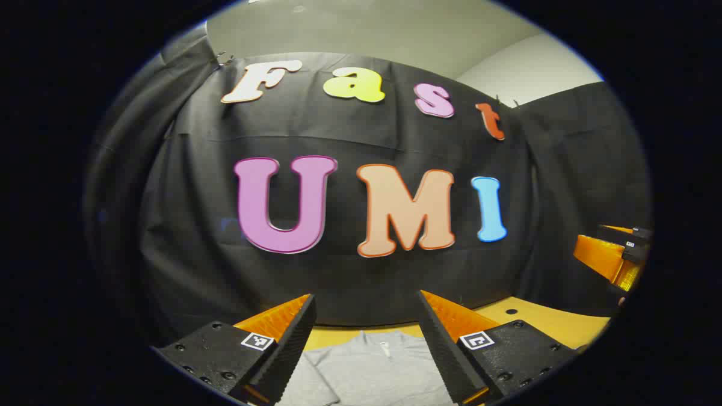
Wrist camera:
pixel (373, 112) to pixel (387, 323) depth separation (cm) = 8.7
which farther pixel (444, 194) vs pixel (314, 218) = pixel (444, 194)
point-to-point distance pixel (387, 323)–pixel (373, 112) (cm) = 84.9
